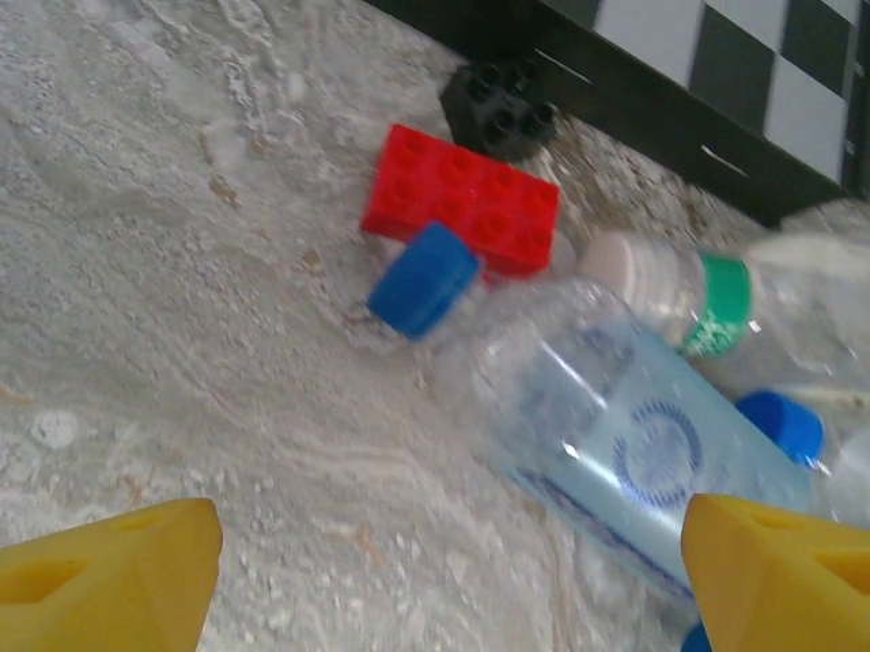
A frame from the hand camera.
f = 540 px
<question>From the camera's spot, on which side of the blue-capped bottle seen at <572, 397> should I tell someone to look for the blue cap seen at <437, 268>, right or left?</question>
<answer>left</answer>
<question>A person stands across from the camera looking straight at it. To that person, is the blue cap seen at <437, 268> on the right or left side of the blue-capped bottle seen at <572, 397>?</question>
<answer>right</answer>
